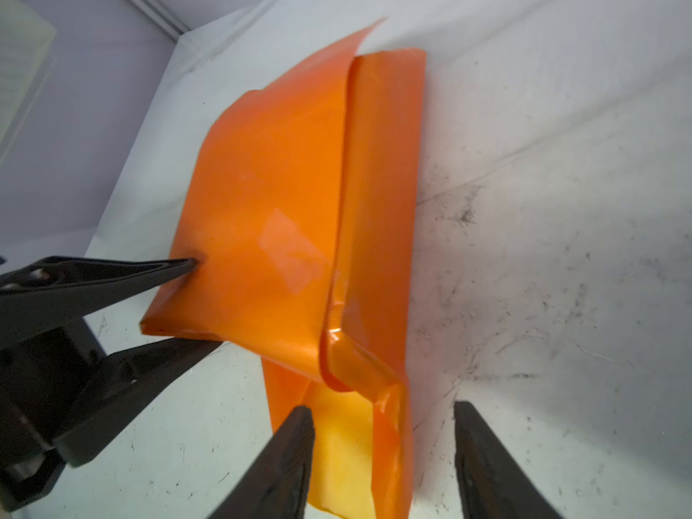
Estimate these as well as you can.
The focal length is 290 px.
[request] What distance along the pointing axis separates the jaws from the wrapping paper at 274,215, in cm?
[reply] About 7.4cm
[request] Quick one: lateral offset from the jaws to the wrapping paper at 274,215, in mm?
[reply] Left: 53mm
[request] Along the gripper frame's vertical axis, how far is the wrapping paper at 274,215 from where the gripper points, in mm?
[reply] Up: 39mm
